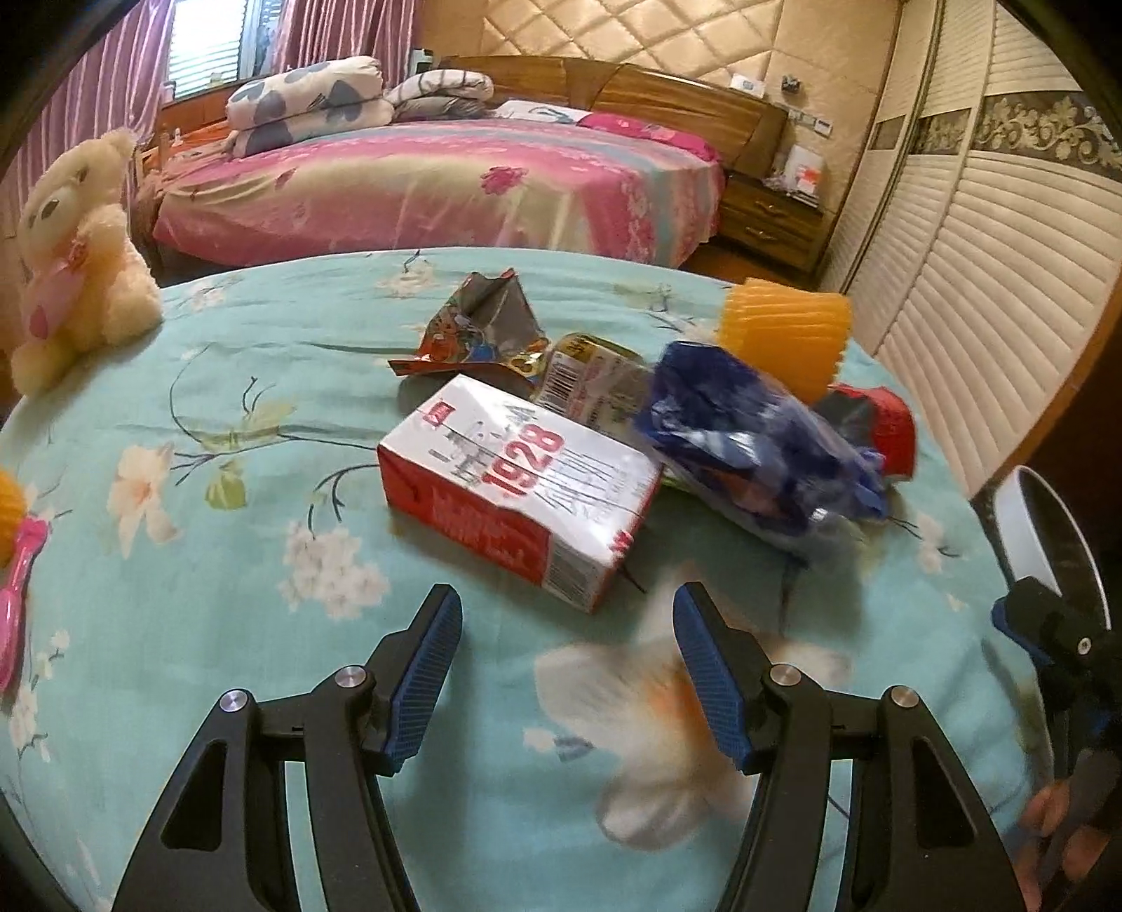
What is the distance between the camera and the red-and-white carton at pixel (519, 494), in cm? The camera is 13.4 cm from the red-and-white carton at pixel (519, 494).
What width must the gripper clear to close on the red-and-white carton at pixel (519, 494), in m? Looks like 0.057 m.
